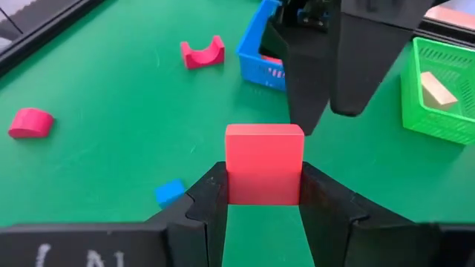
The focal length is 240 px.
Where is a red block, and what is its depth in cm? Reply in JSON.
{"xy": [265, 159], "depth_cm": 9.5}
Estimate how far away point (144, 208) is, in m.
0.254
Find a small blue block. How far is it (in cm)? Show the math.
Position in the image: (169, 193)
Edges: (155, 200), (183, 186)
Size in pixels = sqrt((183 - 155)^2 + (200 - 186)^2) = 31 px
True size ≈ 3.2 cm
Depth = focal length * true size / size in pixels = 240 * 3.2 / 31 = 24.8 cm
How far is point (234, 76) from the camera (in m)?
0.368
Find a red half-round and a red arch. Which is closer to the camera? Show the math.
Red half-round: pixel (30, 122), depth ≈ 27.6 cm
Red arch: pixel (202, 53), depth ≈ 37.4 cm
Depths: 27.6 < 37.4
Closer: red half-round
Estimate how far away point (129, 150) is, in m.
0.289
